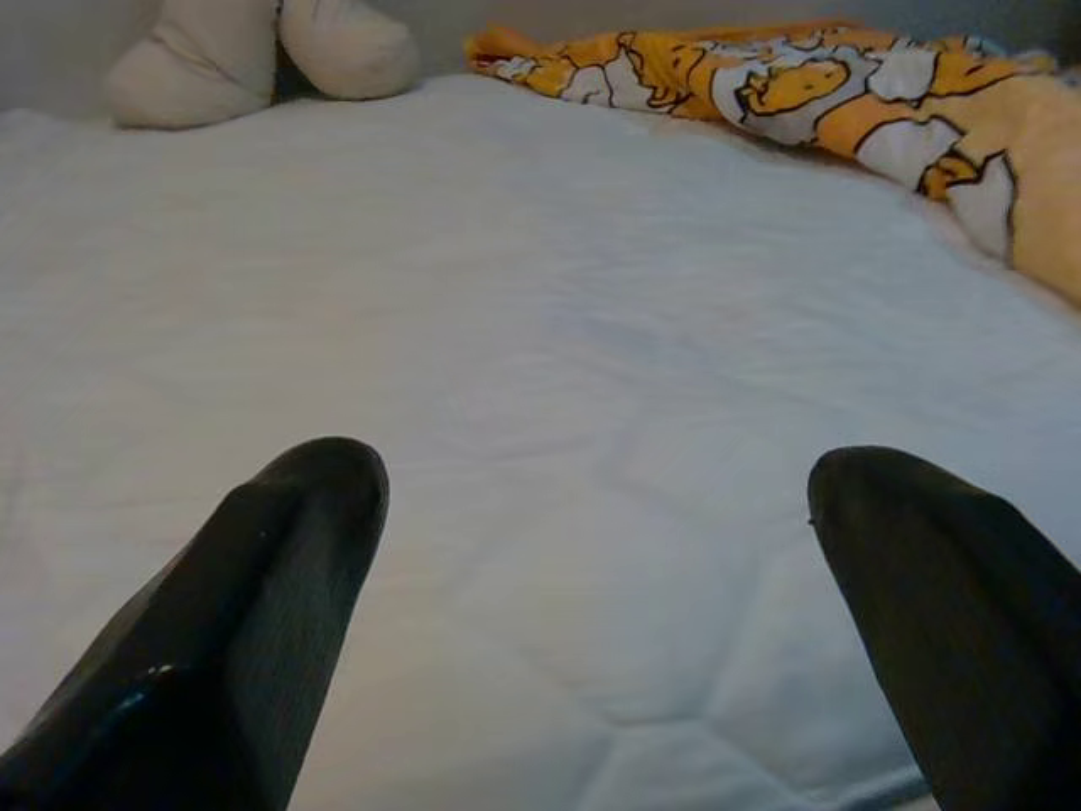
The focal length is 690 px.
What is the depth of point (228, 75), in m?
1.024
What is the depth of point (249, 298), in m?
0.551
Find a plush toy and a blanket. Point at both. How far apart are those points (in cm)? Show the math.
Plush toy: at (205, 66), depth ≈ 100.5 cm
Blanket: at (973, 125), depth ≈ 60.7 cm
Gap in the image plane ≈ 91.5 cm
Depth gap = 100.5 - 60.7 = 39.8 cm
Straight-line distance = √(gap in the image plane² + depth gap²) = √(91.5² + 39.8²) = 99.8 cm
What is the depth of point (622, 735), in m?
0.273
